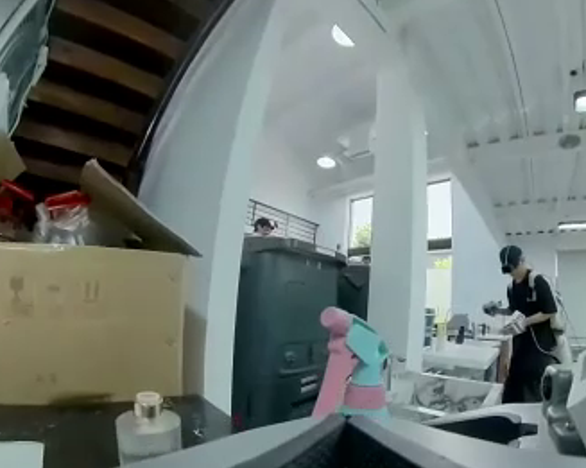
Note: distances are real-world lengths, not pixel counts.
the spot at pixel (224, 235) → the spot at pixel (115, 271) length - 0.423 meters.
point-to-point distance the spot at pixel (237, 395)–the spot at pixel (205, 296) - 0.475 meters.
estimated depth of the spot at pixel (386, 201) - 1.406 meters.
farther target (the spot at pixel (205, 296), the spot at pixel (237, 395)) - The spot at pixel (237, 395).
